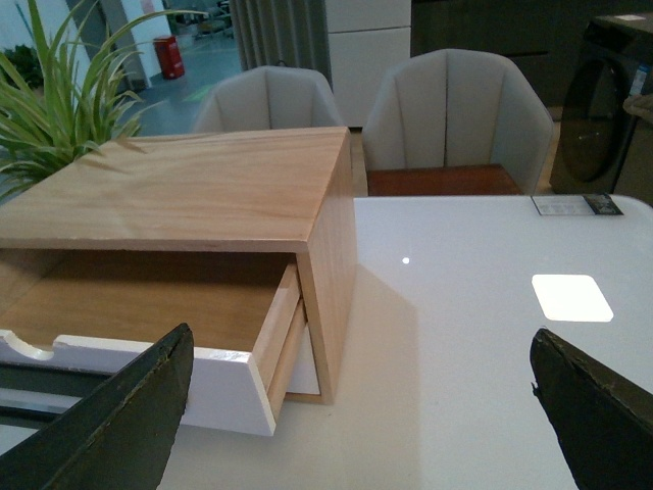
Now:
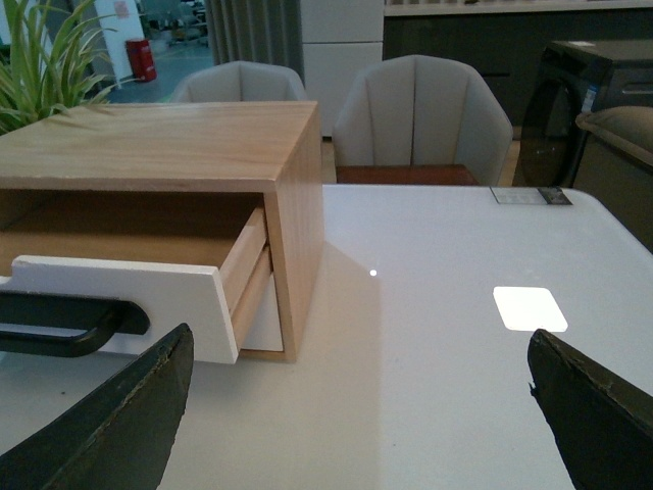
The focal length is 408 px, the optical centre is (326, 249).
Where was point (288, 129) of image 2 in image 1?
[318, 167]
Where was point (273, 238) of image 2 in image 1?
[307, 294]
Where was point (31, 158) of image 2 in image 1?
[67, 212]
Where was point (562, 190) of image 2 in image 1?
[611, 197]
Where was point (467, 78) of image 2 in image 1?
[503, 71]
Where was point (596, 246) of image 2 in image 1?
[650, 263]
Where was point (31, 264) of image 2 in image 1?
[71, 346]
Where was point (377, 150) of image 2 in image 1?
[408, 152]
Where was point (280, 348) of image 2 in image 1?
[317, 392]
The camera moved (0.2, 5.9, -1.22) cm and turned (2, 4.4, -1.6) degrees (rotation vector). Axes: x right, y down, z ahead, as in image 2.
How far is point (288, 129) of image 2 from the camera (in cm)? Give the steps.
In image 1: (318, 167)
Lens distortion: small
Corrected for the turn = (318, 167) rotated by (-2, -4.4, 1.6) degrees = (289, 181)
Shift in y = 181 - 129 = 52 px
Pixels from centre = 181 - 249 = -68 px
Depth = (focal length * move down - pixels from centre * move ahead) / shift = (408 * 5.9 - (-68) * (-1.22)) / 52 = (2407.2 - 82.96) / 52 = 2324.24 / 52 = 44.7 cm
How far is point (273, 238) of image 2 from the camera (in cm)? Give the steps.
In image 1: (307, 294)
Lens distortion: small
Corrected for the turn = (307, 294) rotated by (-2, -4.4, 1.6) degrees = (274, 308)
Shift in y = 308 - 238 = 70 px
Pixels from centre = 308 - 249 = 59 px
Depth = (focal length * move down - pixels from centre * move ahead) / shift = (408 * 5.9 - 59 * (-1.22)) / 70 = (2407.2 - (-71.98)) / 70 = 2479.18 / 70 = 35.4 cm
